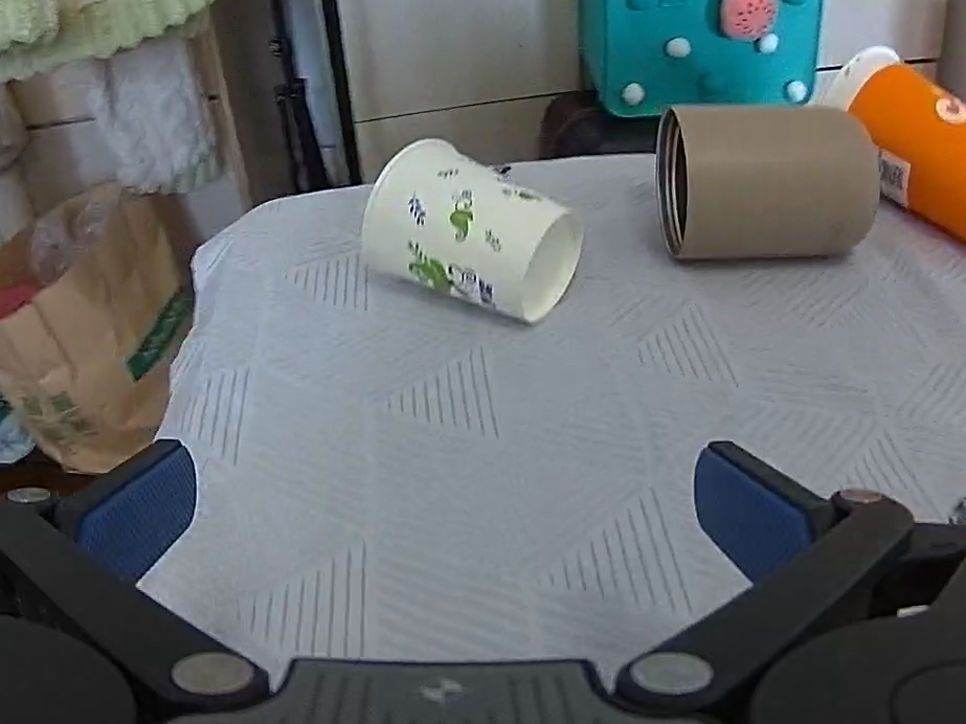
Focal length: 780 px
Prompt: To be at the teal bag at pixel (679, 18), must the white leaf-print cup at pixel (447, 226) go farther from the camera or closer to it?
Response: Farther

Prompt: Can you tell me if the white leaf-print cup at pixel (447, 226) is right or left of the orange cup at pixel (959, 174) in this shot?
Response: Left

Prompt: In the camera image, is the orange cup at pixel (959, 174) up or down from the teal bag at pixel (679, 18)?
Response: Down

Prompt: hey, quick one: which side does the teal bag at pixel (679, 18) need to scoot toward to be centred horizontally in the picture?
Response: Left

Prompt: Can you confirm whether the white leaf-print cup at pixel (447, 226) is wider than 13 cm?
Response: Nope

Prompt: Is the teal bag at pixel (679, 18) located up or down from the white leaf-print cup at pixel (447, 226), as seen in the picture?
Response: Up

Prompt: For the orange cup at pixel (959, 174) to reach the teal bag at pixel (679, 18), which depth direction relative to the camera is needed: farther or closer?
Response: Farther

